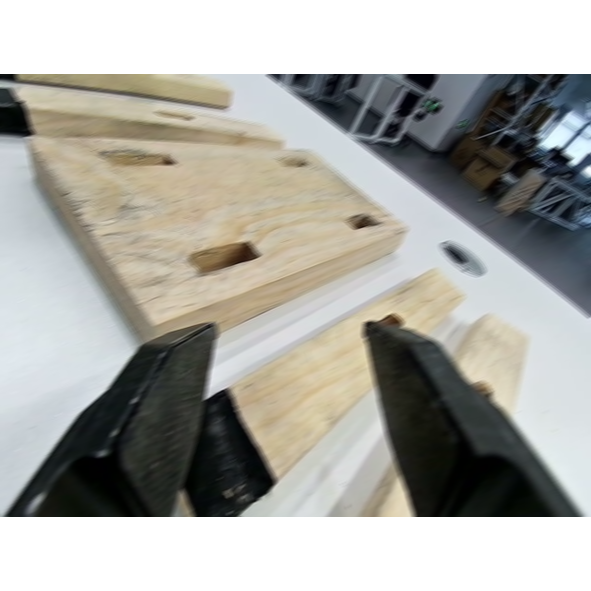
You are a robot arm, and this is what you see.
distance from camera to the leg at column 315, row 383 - 12.3 centimetres
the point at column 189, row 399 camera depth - 8.0 centimetres
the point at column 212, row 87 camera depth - 34.1 centimetres
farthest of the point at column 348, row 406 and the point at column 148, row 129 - the point at column 148, row 129
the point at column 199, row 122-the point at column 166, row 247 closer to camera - the point at column 166, row 247
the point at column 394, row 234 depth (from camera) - 24.5 centimetres
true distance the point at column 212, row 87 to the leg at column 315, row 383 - 39.1 centimetres
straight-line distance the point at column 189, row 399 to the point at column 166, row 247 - 8.3 centimetres
